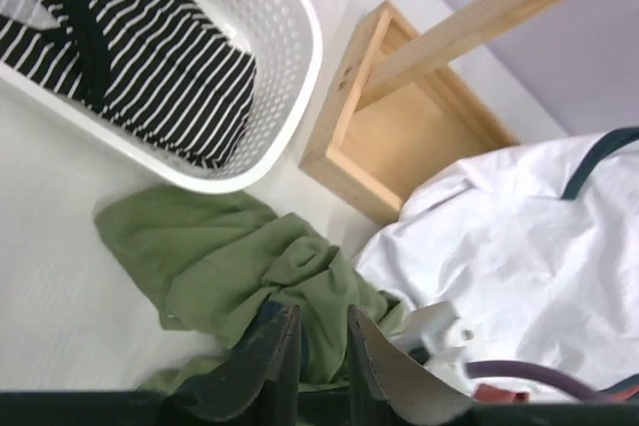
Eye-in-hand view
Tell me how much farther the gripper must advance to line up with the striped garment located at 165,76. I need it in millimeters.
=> 287 mm
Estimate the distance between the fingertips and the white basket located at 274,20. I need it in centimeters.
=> 39.0 cm
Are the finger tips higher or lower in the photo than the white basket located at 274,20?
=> lower
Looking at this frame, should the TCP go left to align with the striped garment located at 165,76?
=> yep
